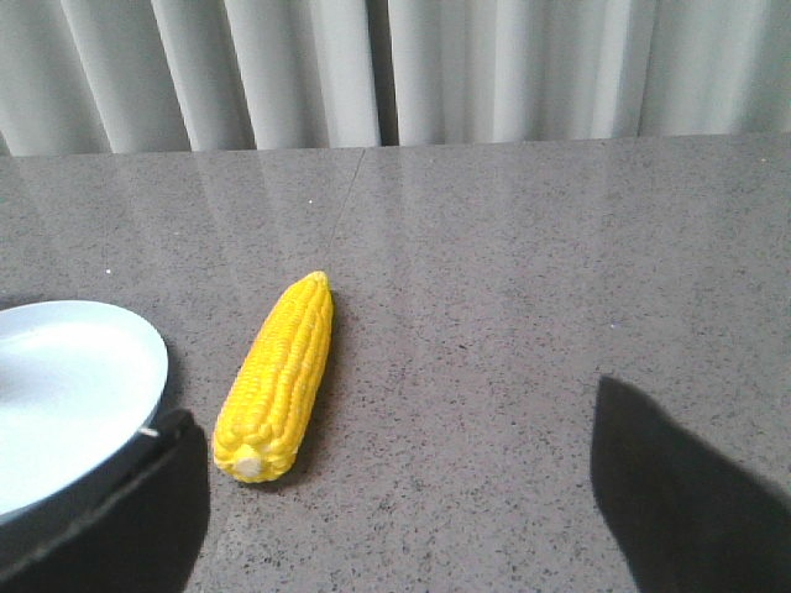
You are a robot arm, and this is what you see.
| the corn @ (265, 414) lateral displacement (millimeters; use signs: + is right) | -71 |
| fingertips to the corn @ (265, 414) along approach axis (millimeters) | 179 |
